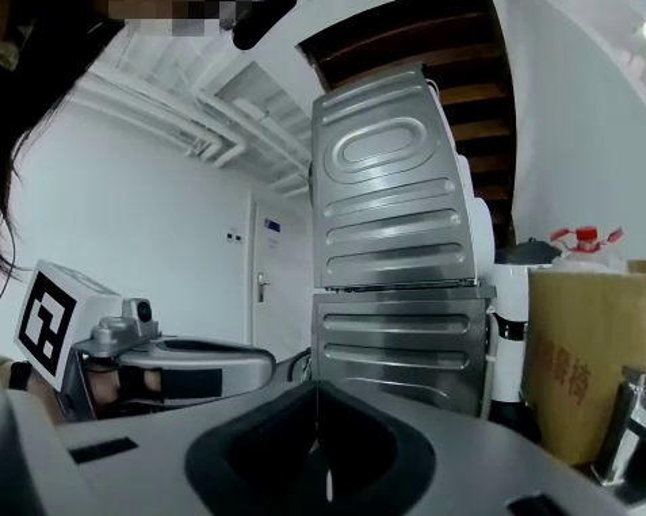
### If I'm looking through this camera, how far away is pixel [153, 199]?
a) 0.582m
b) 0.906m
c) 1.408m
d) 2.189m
c) 1.408m

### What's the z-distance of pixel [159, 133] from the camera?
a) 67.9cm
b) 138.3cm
b) 138.3cm

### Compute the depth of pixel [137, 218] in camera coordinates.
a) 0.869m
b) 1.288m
b) 1.288m

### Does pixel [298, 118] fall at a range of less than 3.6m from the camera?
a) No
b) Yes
b) Yes

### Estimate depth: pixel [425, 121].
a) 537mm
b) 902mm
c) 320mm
a) 537mm

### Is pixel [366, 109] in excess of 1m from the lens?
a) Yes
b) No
b) No

